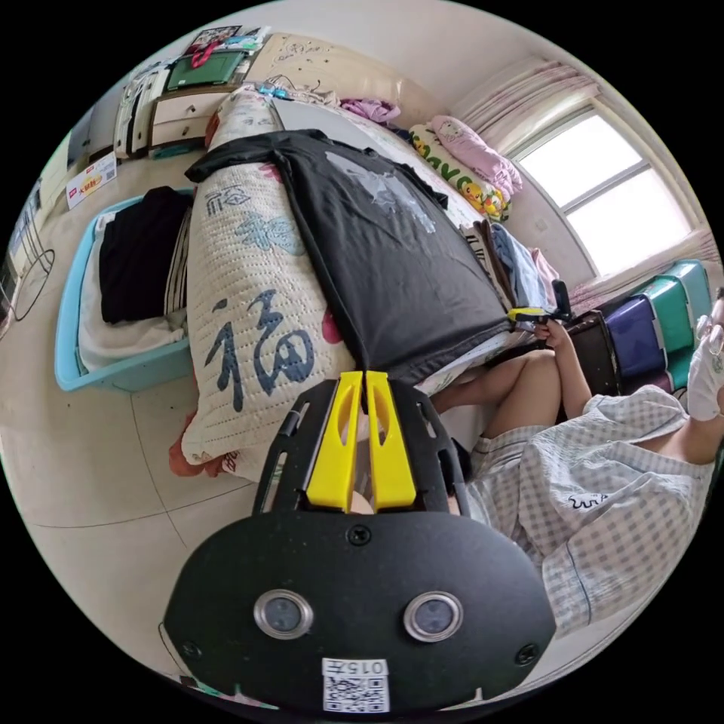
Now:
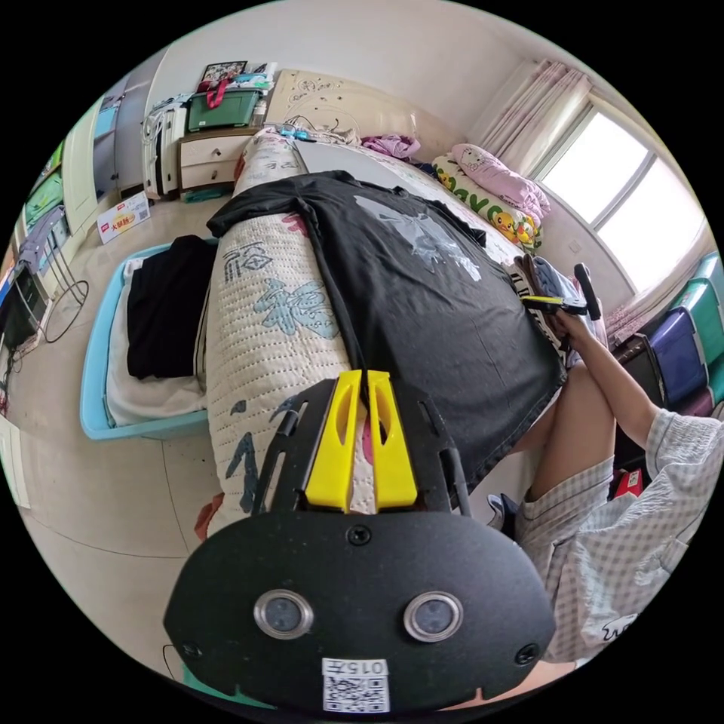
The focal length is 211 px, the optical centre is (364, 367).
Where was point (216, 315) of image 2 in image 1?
[199, 241]
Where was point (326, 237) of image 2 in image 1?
[297, 183]
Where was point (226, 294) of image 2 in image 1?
[209, 224]
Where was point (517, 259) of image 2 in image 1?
[476, 223]
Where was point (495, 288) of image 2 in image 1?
[449, 242]
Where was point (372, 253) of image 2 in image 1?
[336, 198]
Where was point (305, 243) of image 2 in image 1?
[279, 188]
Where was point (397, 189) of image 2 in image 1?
[368, 150]
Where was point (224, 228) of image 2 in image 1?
[206, 173]
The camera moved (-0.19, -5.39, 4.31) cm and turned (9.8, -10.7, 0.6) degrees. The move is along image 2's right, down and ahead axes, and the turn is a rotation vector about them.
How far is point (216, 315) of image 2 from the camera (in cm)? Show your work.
In image 1: (199, 241)
Lens distortion: too large to triangulate
Depth ≈ 17.2 cm
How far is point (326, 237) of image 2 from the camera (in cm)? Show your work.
In image 1: (297, 183)
Lens distortion: too large to triangulate
Depth ≈ 23.9 cm
